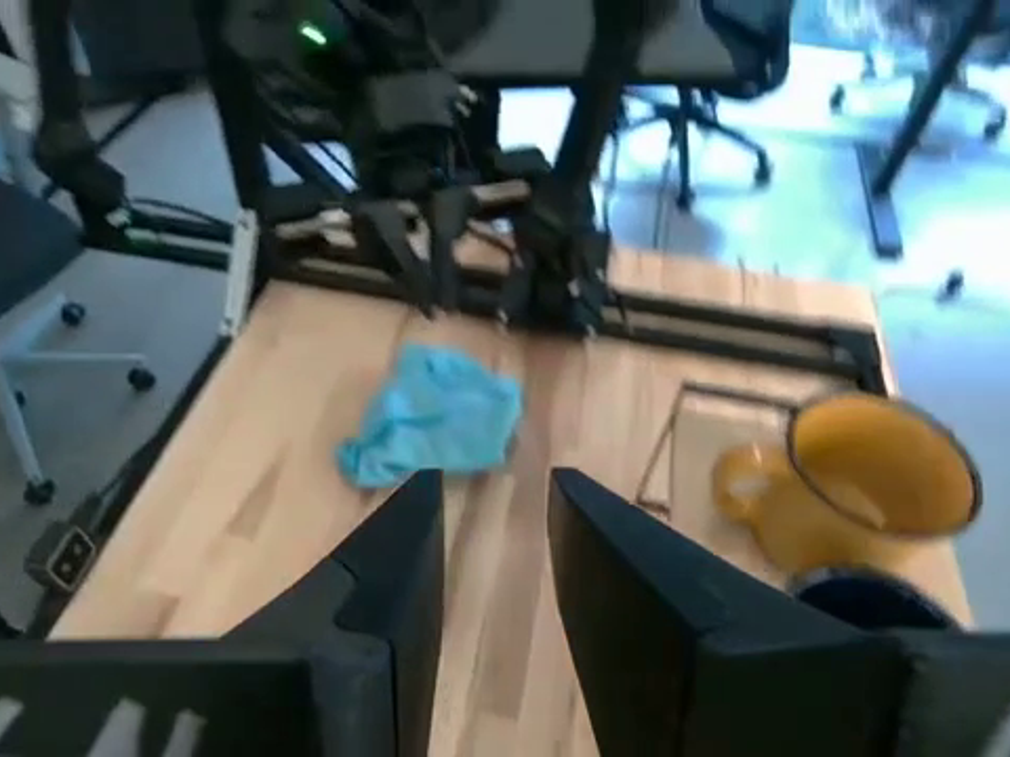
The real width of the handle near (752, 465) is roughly 6 centimetres.
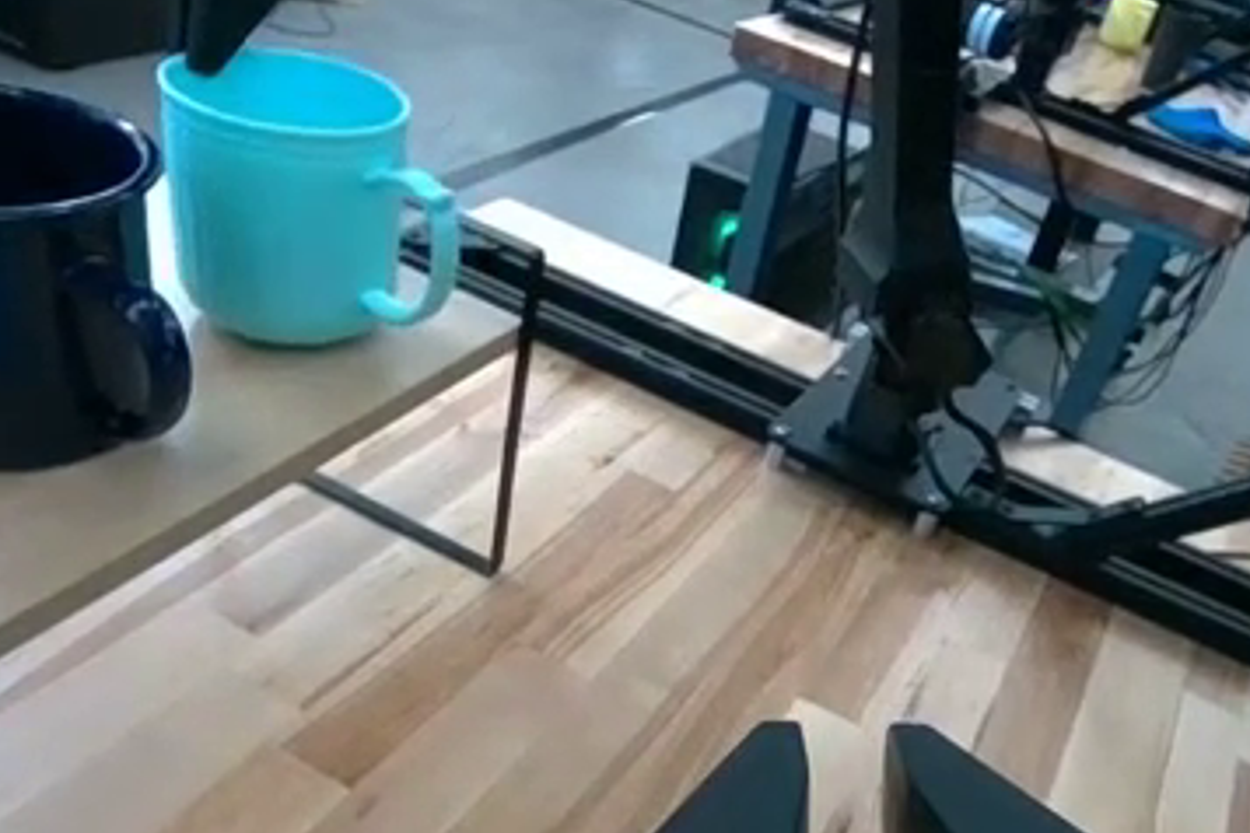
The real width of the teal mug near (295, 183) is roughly 10 centimetres.
